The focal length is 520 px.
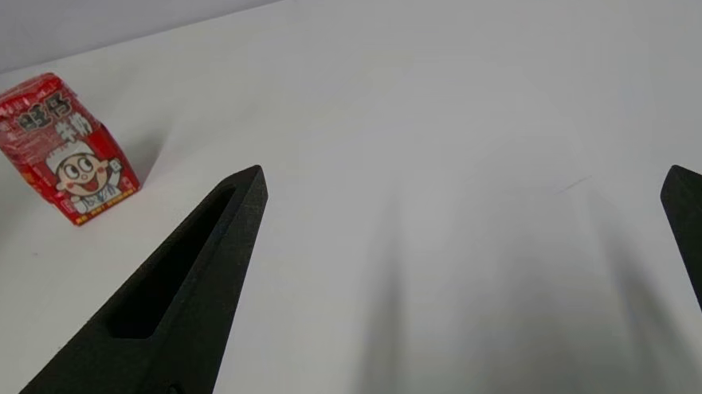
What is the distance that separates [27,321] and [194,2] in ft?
1.227

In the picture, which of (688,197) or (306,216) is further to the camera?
(306,216)

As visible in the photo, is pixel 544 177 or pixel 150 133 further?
pixel 150 133

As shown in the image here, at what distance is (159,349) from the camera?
81 millimetres

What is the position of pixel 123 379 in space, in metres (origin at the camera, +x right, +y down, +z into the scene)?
(-0.032, 0.026, 0.077)

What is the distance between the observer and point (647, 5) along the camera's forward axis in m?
0.358

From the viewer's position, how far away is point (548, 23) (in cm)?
37.7

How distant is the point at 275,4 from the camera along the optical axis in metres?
0.549

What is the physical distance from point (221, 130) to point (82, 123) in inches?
3.63

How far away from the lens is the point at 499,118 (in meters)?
0.309

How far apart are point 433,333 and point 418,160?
0.389 feet

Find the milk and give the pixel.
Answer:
[58,146]

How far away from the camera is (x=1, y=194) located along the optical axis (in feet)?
1.310

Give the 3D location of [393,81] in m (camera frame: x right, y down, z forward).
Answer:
(0.032, -0.084, 0.375)

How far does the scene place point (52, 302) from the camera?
294mm

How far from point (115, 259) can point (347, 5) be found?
0.320 meters

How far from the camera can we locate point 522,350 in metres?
0.193

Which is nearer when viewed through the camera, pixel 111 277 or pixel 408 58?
pixel 111 277
